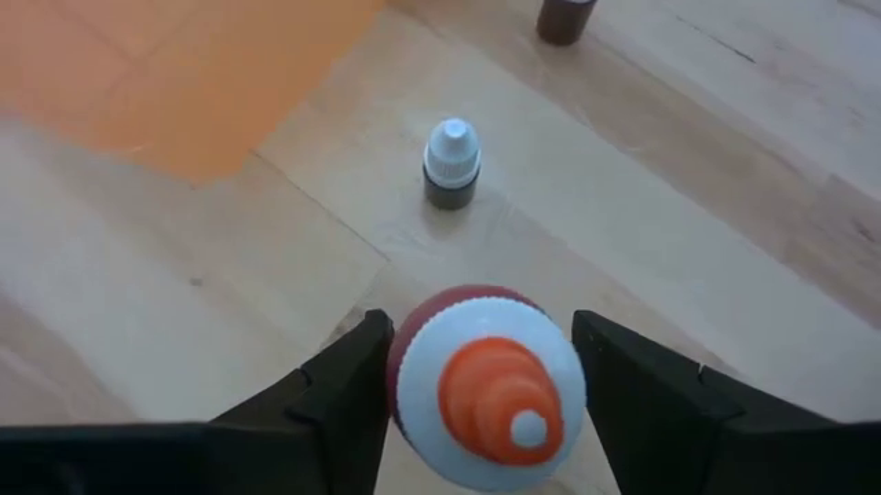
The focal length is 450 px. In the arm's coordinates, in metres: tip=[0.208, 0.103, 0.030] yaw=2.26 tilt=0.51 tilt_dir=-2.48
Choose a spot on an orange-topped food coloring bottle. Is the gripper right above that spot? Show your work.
Orange-topped food coloring bottle: pixel (490, 385)
Spot straight below the gripper: (485, 326)
Gap right in the picture ≈ -0.004 m
Gap up in the picture ≈ -0.008 m
Picture right, in the arm's axes = (cos(yaw), sin(yaw)) = (cos(2.26), sin(2.26)) = (-0.636, 0.772)
Picture up, in the arm's axes = (-sin(yaw), cos(yaw)) = (-0.772, -0.636)
Move = gap right × picture right + gap up × picture up = -0.004 × (-0.636, 0.772) + (-0.008) × (-0.772, -0.636) = (0.009, 0.002) m
Goal = tip + move = (0.208, 0.103) + (0.009, 0.002) = (0.217, 0.105) m
Distance to move = √(0.009² + 0.002²) = 0.009 m
Lined up (within 0.02 m)? 0.009 < 0.02, so yes
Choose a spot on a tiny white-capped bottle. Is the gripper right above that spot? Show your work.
Tiny white-capped bottle: pixel (450, 162)
Spot straight below the gripper: (485, 326)
Gap right in the picture ≈ -0.008 m
Gap up in the picture ≈ 0.047 m
Picture right, in the arm's axes = (cos(yaw), sin(yaw)) = (cos(2.26), sin(2.26)) = (-0.636, 0.772)
Picture up, in the arm's axes = (-sin(yaw), cos(yaw)) = (-0.772, -0.636)
Move = gap right × picture right + gap up × picture up = -0.008 × (-0.636, 0.772) + 0.047 × (-0.772, -0.636) = (-0.031, -0.036) m
Goal = tip + move = (0.208, 0.103) + (-0.031, -0.036) = (0.177, 0.067) m
Distance to move = √((-0.031)² + (-0.036)²) = 0.048 m
Lined up (within 0.02 m)? 0.048 ≥ 0.02, so no
